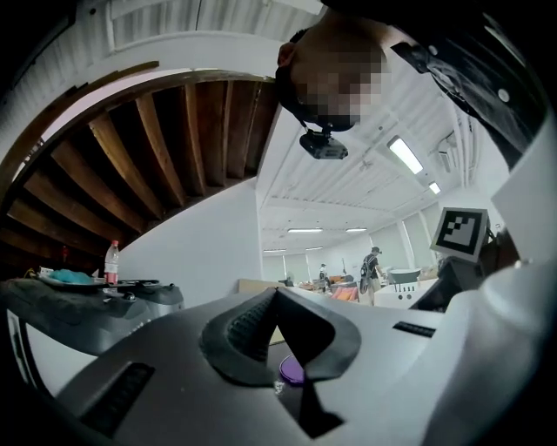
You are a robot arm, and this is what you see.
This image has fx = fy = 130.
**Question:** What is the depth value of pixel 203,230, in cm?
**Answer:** 136 centimetres

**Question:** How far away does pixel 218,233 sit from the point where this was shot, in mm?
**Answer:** 1421 millimetres

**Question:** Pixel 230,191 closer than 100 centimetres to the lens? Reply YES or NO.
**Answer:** NO

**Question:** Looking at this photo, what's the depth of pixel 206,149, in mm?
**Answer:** 1012 millimetres

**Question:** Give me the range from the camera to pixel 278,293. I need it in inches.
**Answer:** 4 inches

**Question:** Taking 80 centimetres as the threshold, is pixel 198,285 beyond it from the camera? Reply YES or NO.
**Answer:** YES

